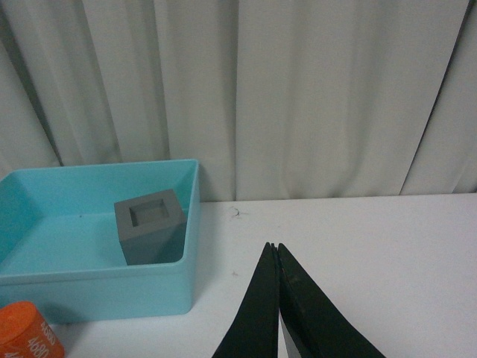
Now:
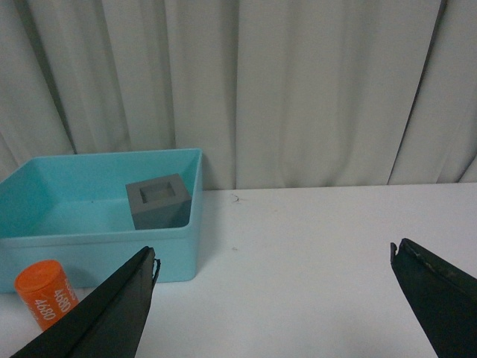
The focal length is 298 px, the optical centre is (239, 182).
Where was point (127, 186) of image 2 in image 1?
[115, 204]
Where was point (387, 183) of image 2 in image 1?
[400, 193]
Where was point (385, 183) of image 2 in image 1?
[397, 193]
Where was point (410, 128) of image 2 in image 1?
[427, 136]
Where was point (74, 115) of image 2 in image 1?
[58, 124]
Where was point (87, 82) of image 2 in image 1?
[69, 88]
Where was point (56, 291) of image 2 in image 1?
[30, 341]
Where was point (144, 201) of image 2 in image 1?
[135, 224]
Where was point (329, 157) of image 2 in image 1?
[338, 167]
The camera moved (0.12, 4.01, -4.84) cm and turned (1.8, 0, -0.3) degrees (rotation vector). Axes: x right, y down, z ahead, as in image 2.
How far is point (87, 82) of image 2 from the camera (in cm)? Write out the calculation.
Match in image 1: (69, 88)
Lens distortion: small
Corrected for the turn = (69, 88) rotated by (-1.8, 0, 0.3) degrees = (71, 97)
Disparity in x = 71 − 87 = -16 px
Pixels from centre = 71 − 239 = -168 px
Depth = (focal length × move right − pixels from centre × move ahead) / disparity = (298 × 0.12 − (-168) × (-4.84)) / (-16) = (35.76 − 813.12) / (-16) = -777.36 / (-16) = 48.6 cm
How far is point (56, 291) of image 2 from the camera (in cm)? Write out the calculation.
Match in image 1: (30, 341)
Lens distortion: small
Corrected for the turn = (30, 341) rotated by (-1.8, 0, 0.3) degrees = (25, 352)
Disparity in y = 352 − 291 = 61 px
Pixels from centre = 352 − 182 = 170 px
Depth = (focal length × move down − pixels from centre × move ahead) / disparity = (298 × 4.01 − 170 × (-4.84)) / 61 = (1194.98 − (-822.8)) / 61 = 2017.78 / 61 = 33.1 cm
